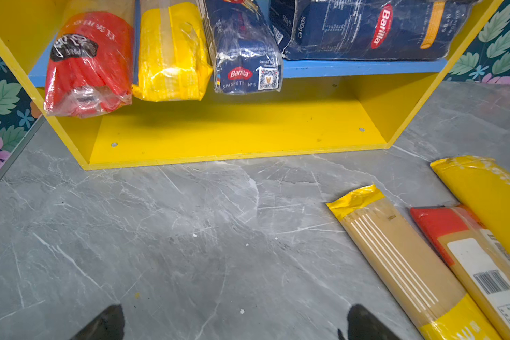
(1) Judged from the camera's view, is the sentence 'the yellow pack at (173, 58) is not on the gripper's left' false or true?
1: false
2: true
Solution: 1
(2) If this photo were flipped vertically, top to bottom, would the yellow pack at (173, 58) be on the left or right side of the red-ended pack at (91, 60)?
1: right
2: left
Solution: 1
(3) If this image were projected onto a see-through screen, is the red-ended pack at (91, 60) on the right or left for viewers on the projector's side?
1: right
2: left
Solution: 2
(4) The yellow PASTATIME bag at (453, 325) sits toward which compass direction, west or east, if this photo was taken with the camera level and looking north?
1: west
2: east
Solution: 2
